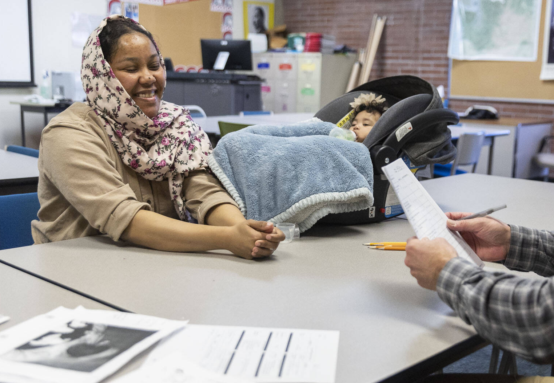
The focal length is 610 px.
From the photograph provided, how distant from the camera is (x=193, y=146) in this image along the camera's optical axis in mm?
1787

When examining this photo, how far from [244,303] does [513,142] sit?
17.8 feet

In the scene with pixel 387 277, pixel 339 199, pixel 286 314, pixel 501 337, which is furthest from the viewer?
pixel 339 199

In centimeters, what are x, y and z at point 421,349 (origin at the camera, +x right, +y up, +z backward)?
(24, -26, -101)

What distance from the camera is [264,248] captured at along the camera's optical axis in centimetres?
145

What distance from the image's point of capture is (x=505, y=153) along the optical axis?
6.03 meters

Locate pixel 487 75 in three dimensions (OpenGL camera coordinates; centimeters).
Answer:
(255, 141, -726)

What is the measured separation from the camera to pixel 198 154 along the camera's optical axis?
5.84ft

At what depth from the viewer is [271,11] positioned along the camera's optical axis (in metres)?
9.14

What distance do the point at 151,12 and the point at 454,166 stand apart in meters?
4.98

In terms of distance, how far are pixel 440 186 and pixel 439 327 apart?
1.57 metres

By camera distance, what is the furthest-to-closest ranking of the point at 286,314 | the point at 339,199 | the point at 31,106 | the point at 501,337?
1. the point at 31,106
2. the point at 339,199
3. the point at 286,314
4. the point at 501,337

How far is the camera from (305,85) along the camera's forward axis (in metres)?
8.09

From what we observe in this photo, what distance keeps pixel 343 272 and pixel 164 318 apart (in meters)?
0.46

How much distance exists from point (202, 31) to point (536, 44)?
425cm

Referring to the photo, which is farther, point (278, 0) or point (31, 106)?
point (278, 0)

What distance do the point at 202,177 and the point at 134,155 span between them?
0.70ft

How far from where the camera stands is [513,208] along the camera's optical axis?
2.14 metres

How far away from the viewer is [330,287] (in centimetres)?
128

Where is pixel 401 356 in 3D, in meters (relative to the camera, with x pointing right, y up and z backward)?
(0.20, -0.27, -0.98)

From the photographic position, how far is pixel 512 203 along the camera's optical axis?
2.24 m

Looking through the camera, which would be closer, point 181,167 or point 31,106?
point 181,167

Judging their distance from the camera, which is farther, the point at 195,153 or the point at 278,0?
the point at 278,0
